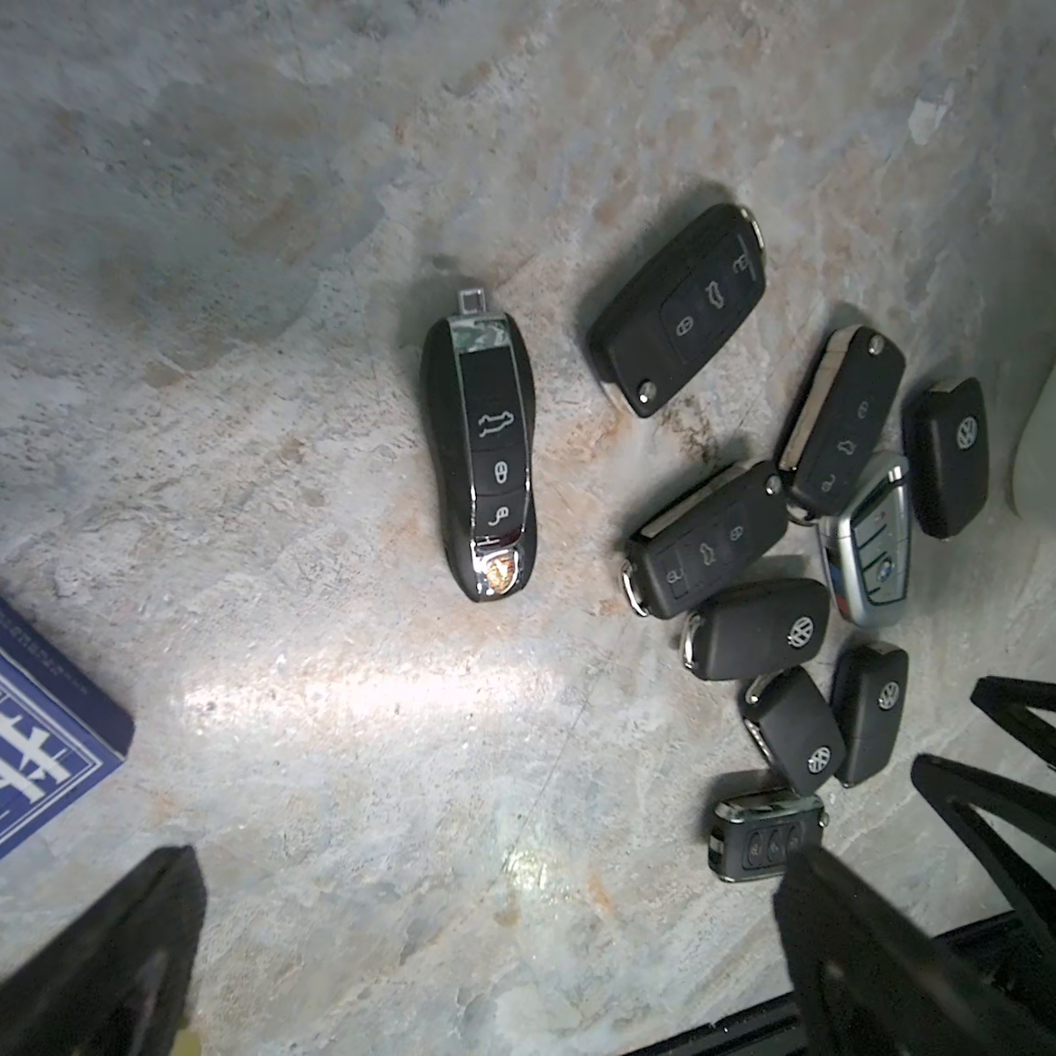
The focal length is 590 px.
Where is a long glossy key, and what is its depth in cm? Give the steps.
Location: (483, 459)
Opposite edges: (430, 447), (533, 442)
Size in the image = √((533 - 430)² + (447 - 442)²) = 103 px
Physical size ≈ 2.8 cm
Depth = focal length · physical size / size in the image = 590 · 2.8 / 103 = 16.0 cm
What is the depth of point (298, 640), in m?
0.172
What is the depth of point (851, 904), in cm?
7.7
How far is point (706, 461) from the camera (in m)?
0.214
